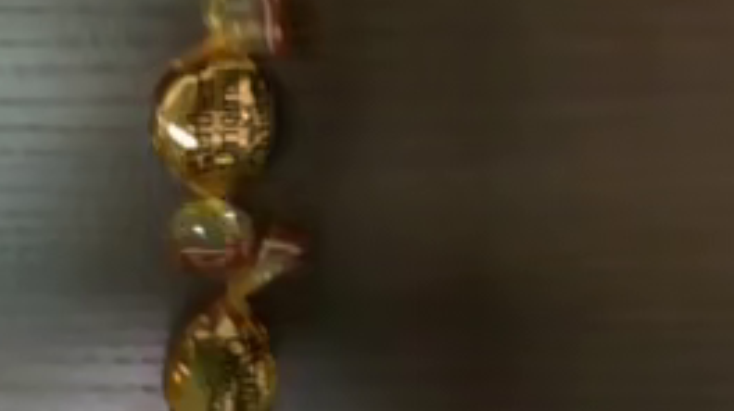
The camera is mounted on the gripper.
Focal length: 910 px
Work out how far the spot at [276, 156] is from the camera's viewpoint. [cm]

about 17.2 centimeters

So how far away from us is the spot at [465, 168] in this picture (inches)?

about 7.1 inches

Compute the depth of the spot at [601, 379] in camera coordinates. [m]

about 0.190 meters

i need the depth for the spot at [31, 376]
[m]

about 0.168 meters

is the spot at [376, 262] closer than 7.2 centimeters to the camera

no

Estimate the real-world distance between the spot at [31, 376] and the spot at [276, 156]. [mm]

about 63 millimeters

